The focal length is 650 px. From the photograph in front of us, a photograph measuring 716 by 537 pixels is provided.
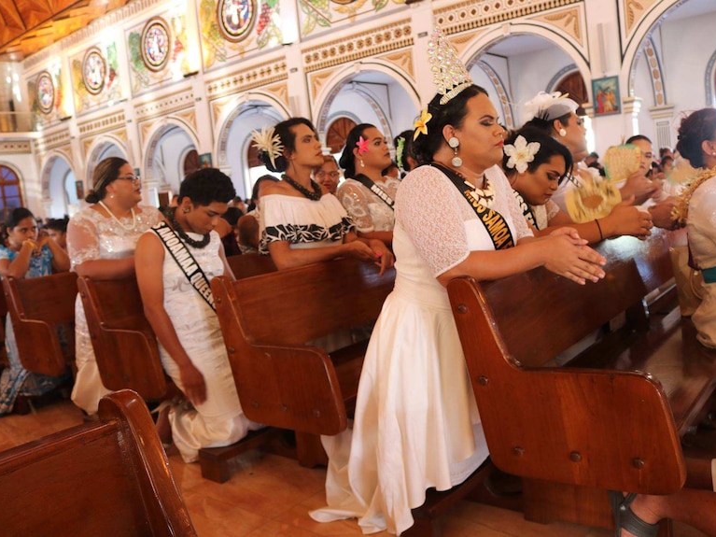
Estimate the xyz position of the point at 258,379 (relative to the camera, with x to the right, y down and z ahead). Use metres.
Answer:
(-0.43, 0.47, 2.79)

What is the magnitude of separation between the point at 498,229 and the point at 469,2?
820 centimetres

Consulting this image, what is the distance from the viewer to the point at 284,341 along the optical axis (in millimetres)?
2953

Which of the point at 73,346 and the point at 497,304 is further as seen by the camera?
the point at 73,346

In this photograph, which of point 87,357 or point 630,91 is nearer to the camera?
point 87,357

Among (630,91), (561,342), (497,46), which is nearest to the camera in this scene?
(561,342)

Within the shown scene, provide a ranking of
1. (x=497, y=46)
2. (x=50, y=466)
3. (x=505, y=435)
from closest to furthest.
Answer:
(x=50, y=466) < (x=505, y=435) < (x=497, y=46)

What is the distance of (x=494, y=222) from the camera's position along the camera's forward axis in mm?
2205

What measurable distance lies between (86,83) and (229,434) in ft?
50.8

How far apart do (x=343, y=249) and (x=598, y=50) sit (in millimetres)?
6854

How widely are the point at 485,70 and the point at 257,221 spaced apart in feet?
35.3

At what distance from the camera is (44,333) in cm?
400

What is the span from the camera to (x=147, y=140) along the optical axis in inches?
586

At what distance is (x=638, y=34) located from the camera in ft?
26.9

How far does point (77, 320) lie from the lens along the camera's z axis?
402 cm

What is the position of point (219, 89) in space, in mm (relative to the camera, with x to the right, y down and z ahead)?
(-2737, -3550, 12948)

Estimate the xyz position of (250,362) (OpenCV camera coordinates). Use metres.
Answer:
(-0.46, 0.40, 2.80)

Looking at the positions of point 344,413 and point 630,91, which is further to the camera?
point 630,91

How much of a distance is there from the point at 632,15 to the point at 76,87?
45.0 ft

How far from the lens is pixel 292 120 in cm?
342

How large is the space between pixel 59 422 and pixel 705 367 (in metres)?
3.83

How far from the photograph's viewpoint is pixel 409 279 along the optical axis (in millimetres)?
2324

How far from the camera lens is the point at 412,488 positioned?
7.30ft
